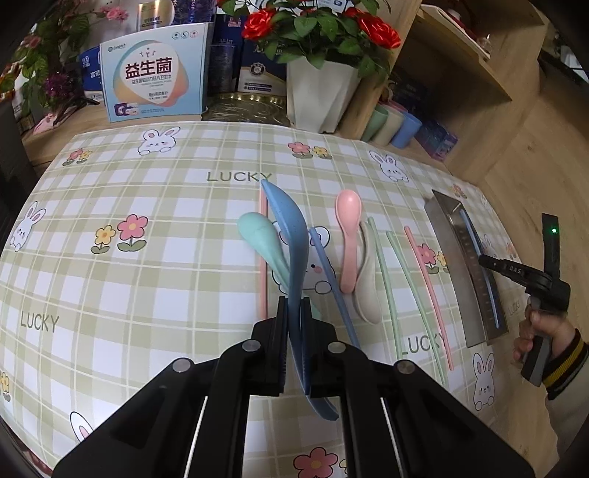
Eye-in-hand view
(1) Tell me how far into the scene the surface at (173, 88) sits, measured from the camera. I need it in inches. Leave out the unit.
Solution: 14.7
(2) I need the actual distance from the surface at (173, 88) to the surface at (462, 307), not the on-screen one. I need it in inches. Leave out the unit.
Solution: 27.8
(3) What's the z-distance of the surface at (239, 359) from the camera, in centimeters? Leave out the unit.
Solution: 6.8
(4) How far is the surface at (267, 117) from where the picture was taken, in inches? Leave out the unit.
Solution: 19.2
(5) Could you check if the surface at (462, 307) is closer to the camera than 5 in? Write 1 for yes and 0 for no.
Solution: 0
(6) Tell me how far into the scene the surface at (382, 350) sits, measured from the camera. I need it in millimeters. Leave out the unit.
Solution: 211
